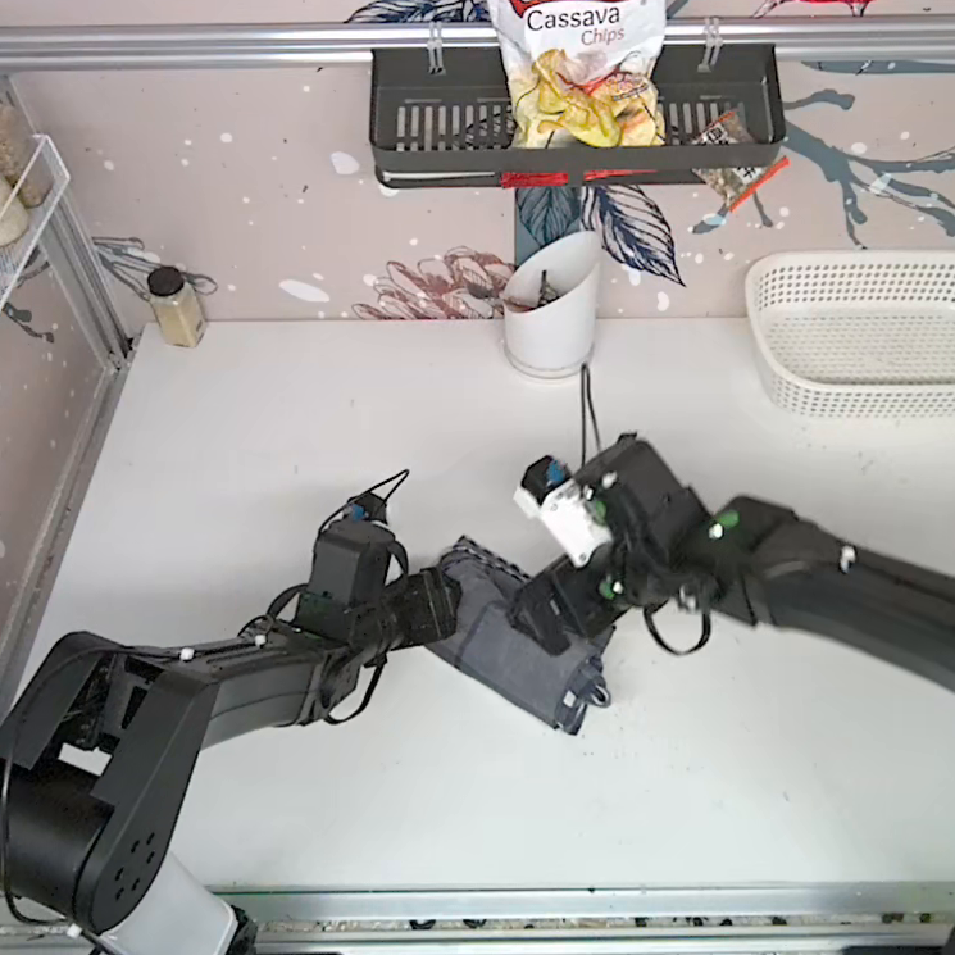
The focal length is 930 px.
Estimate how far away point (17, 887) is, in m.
0.452
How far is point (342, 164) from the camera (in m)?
1.105
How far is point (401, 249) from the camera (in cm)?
119.2
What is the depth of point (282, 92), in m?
1.027
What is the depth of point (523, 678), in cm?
86.0
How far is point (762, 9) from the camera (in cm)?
97.2
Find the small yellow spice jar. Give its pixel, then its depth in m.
(177, 303), 1.183 m
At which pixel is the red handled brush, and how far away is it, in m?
(717, 221), 1.178 m
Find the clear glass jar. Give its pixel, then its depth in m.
(8, 146), 0.869 m
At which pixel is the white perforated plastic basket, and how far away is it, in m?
(841, 333), 1.231 m
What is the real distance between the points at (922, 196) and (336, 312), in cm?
76.5
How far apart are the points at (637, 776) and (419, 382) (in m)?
0.596
